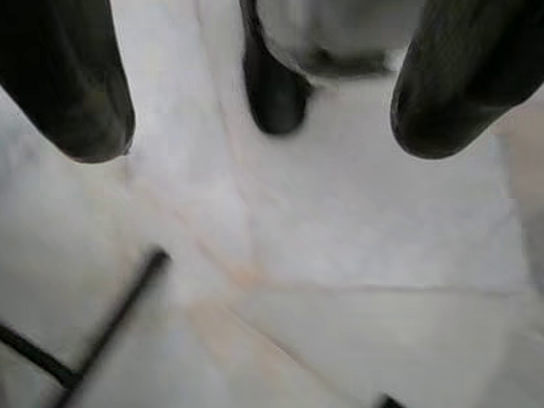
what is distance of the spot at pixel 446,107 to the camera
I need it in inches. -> Somewhere near 3.3 in.
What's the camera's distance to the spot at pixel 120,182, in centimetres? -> Maybe 56.3 cm.
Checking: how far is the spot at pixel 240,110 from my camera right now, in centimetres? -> About 58.0 cm from the camera.
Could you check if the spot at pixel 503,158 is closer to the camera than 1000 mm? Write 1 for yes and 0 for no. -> 1
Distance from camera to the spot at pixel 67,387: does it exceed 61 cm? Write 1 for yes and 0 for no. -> 0
